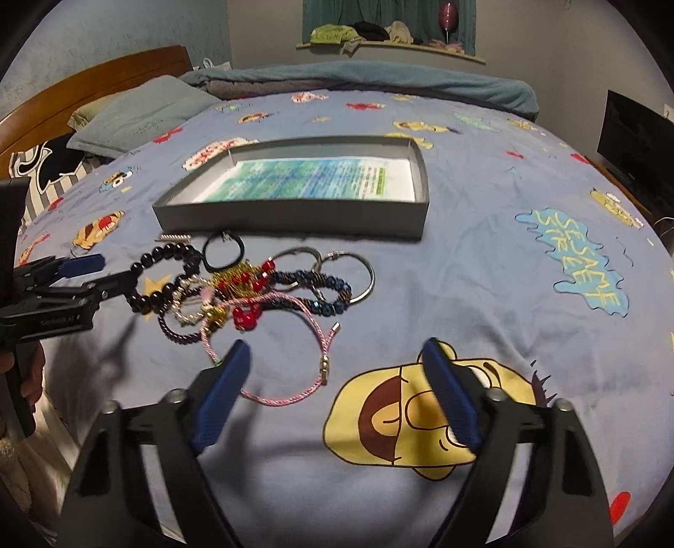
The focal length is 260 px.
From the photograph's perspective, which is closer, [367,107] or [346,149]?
[346,149]

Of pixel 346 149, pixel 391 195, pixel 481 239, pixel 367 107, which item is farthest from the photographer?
pixel 367 107

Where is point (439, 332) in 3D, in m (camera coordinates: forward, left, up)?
(0.147, -0.064, -0.035)

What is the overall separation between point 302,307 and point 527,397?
6.02 inches

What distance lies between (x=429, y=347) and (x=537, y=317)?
116 mm

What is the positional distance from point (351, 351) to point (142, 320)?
178 mm

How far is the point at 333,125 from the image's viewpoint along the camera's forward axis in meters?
0.505

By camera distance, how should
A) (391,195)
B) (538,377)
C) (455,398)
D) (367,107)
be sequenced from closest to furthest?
(455,398), (538,377), (391,195), (367,107)

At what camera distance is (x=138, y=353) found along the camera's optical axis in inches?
6.10

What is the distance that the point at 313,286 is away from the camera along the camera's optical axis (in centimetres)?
17.7

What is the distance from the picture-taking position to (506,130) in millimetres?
525

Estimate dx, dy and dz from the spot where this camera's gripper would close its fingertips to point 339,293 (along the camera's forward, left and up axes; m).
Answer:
(0.042, -0.003, 0.025)

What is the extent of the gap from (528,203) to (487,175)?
8.2 centimetres

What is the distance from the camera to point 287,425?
0.119 meters

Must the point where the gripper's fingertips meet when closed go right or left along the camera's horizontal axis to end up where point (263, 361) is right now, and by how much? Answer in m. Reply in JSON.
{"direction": "left", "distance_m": 0.043}

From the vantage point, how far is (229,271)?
0.653 ft

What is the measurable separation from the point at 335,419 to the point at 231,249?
16.9 centimetres

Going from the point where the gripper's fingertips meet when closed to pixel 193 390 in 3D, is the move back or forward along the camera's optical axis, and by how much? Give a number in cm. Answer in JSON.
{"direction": "back", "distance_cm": 5.6}

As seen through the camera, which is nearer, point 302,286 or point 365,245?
point 302,286

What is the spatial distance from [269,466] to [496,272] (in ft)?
0.672

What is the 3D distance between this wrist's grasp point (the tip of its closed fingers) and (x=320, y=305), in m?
0.040

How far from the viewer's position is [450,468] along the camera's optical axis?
0.100m

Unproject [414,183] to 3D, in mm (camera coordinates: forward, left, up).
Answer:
(270, -91, 105)

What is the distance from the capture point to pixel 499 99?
759 mm

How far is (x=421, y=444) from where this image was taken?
110 millimetres

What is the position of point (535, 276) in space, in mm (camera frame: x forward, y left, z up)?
(172, -171, -1)

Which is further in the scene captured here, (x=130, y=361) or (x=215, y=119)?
(x=215, y=119)
